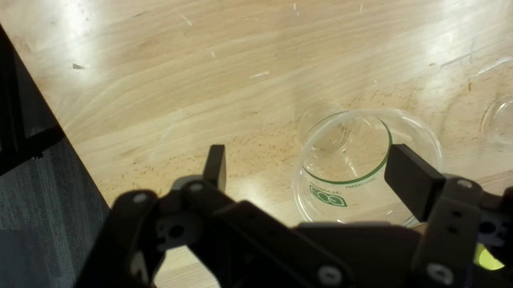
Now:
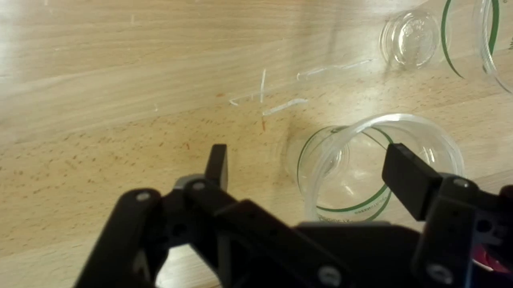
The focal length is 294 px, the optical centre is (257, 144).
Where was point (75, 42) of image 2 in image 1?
[305, 43]
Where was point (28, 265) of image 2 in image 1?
hidden
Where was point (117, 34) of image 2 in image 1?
[339, 30]
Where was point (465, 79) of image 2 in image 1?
out of view
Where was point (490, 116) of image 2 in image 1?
out of view
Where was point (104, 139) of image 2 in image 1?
[330, 123]
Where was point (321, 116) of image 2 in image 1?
out of view
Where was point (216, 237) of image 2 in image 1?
on the gripper
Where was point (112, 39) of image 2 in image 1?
[335, 35]
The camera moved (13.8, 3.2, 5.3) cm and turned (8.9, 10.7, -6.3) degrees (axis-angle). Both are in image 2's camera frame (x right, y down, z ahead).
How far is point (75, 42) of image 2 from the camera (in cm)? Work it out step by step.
Same point in image 1: (305, 43)
Lens distortion: small
Without the rotation = (305, 43) rotated by (-8.9, -10.7, 6.3) degrees = (257, 96)
Parallax in x = 257 - 75 = 182 px
Pixels from centre = 257 - 257 = 0 px
Depth = (focal length * move right - pixels from centre * move ahead) / parallax = (294 * 13.8 - 0 * 5.3) / 182 = (4057.2 - 0) / 182 = 4057.2 / 182 = 22.3 cm
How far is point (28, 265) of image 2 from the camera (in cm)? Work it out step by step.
Same point in image 1: hidden, so can't triangulate
Depth ≈ 23.9 cm
